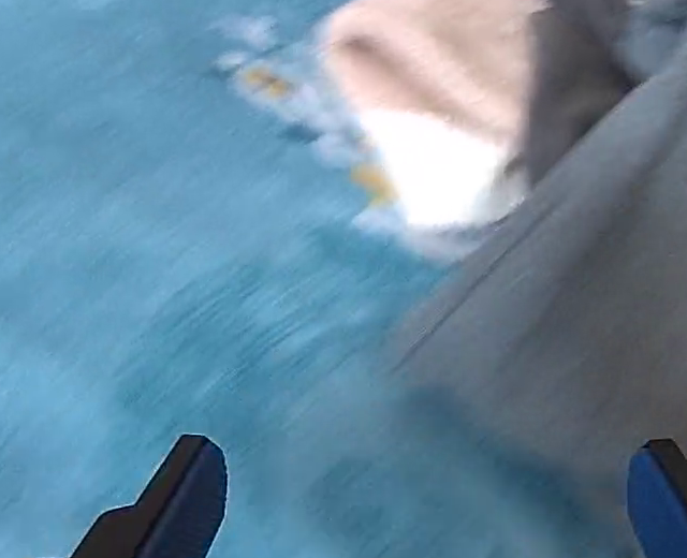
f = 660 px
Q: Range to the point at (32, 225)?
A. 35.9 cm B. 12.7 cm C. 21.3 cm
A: C
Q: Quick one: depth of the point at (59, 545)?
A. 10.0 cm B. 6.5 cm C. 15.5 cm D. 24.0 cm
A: C
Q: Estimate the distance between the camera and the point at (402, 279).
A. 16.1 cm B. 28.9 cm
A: B
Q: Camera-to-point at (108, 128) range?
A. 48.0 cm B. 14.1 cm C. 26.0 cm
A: C
